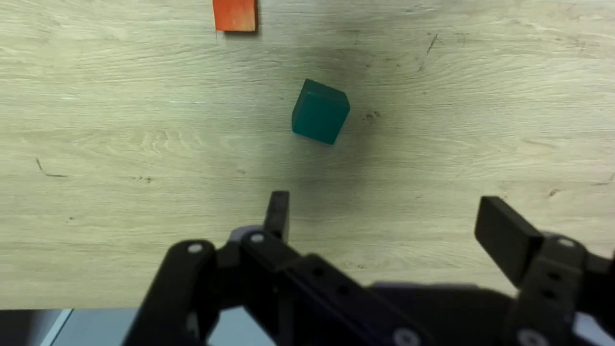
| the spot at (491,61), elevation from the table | 0 mm. |
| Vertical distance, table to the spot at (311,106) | 46 mm. |
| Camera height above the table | 405 mm. |
